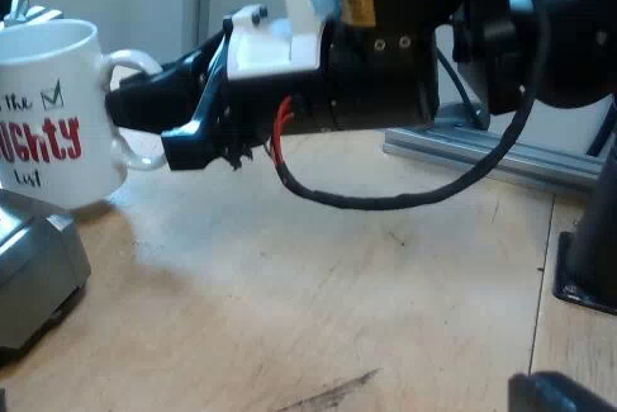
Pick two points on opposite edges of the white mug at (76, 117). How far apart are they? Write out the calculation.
Real span: about 11.6 cm
Edge pixels: (47, 21), (101, 199)
Span in pixels = sqrt((101 - 47)^2 + (199 - 21)^2) = 186 px
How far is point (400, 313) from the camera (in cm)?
45.1
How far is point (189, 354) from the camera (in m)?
0.408
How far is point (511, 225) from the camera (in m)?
0.543
